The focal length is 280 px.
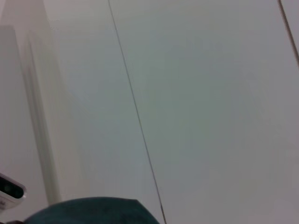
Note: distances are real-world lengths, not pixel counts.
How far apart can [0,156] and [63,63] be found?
2.222 feet

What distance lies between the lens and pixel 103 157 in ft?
2.687

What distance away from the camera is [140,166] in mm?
669

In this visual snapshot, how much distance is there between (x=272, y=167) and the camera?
0.414 meters

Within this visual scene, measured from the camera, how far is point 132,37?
626mm

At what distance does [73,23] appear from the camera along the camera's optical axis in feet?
2.755

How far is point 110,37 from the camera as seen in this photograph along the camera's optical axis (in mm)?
696

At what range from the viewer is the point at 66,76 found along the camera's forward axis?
0.936 metres

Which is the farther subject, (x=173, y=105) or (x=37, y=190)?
(x=37, y=190)

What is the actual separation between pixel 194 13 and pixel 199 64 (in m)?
0.085

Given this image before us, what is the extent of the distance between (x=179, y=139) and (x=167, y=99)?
83 millimetres

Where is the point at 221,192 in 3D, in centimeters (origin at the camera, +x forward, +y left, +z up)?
(48.9, -11.8, -13.6)

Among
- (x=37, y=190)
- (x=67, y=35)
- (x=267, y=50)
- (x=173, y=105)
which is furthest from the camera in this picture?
(x=37, y=190)

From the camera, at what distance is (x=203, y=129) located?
1.642ft

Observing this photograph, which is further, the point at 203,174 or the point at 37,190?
the point at 37,190

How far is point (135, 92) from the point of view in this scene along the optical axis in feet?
2.110

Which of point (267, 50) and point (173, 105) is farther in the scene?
point (173, 105)

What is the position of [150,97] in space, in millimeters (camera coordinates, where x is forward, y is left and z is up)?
(601, 4, 33)

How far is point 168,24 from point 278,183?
0.332 meters

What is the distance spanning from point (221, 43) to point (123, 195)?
0.484 m

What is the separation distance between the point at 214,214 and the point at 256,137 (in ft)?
0.577

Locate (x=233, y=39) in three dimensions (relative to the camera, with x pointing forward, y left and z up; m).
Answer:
(0.431, -0.123, 0.111)

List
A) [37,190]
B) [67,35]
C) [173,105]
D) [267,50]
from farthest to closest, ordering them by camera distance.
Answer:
1. [37,190]
2. [67,35]
3. [173,105]
4. [267,50]
